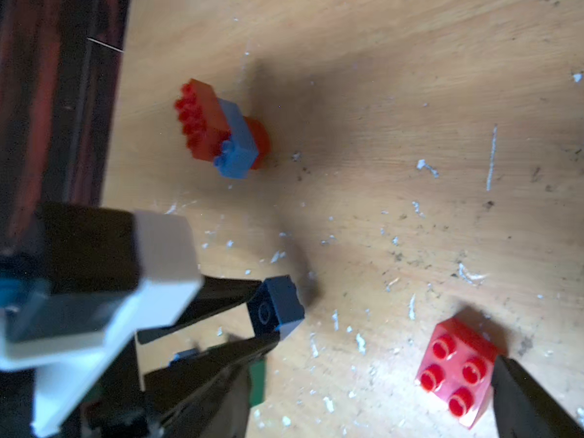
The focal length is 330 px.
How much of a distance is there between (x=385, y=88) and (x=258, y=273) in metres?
0.18

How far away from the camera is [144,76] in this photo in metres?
0.57

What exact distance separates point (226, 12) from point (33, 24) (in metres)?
0.46

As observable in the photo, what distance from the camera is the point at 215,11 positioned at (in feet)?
1.32

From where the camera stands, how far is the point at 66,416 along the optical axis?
0.602 ft

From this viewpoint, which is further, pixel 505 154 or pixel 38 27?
pixel 38 27

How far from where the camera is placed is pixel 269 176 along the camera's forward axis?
0.975 feet

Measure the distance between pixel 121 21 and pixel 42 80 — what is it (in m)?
0.17

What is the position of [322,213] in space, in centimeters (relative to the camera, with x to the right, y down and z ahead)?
(2.4, -0.4, 24.3)

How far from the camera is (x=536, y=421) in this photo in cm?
6.4

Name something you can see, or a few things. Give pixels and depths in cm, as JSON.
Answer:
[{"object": "red square", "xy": [456, 371], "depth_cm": 14.3}]

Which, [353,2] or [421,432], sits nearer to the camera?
[421,432]

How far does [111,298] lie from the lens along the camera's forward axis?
0.12 m

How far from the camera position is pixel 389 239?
0.644ft

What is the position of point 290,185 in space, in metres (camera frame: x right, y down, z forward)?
(0.001, -0.027, 0.274)

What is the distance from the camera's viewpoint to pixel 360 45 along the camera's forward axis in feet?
0.73

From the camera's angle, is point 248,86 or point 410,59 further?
point 248,86

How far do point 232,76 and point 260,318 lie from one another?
0.787 ft
